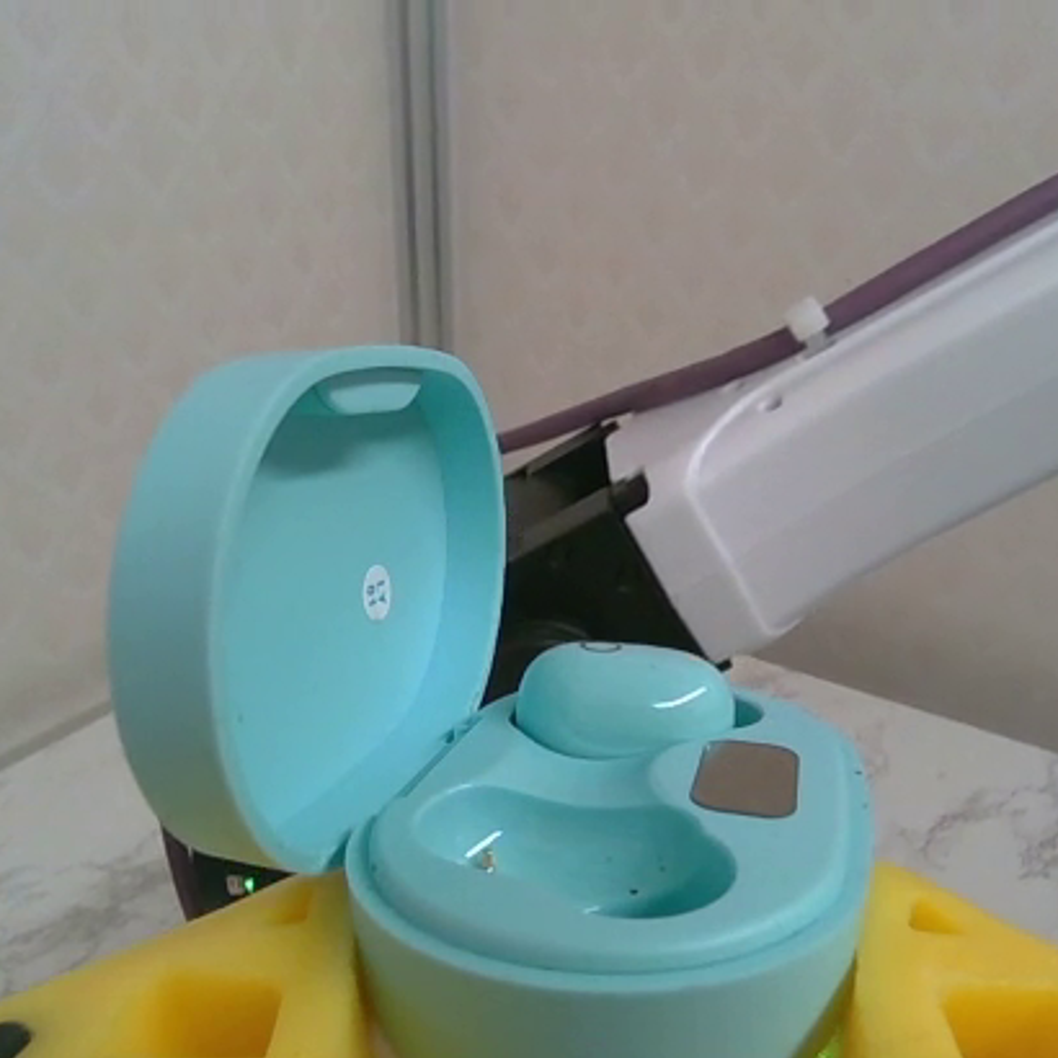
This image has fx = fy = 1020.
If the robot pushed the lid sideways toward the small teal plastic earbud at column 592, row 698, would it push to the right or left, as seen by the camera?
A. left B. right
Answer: B
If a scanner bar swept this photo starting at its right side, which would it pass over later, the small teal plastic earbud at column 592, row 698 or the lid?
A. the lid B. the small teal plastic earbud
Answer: A
